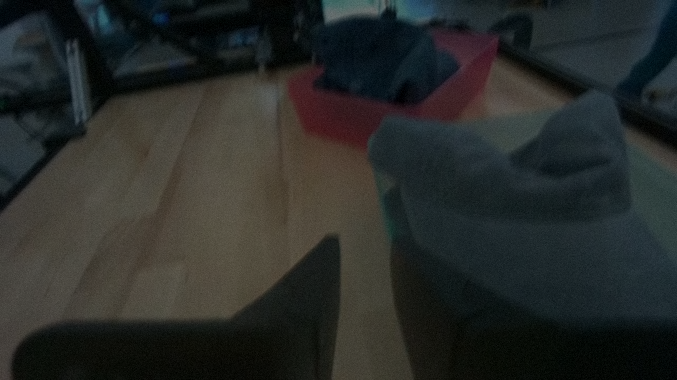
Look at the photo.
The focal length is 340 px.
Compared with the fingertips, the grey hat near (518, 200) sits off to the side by 85 mm right.
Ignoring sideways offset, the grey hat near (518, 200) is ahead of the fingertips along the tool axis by 71 mm.
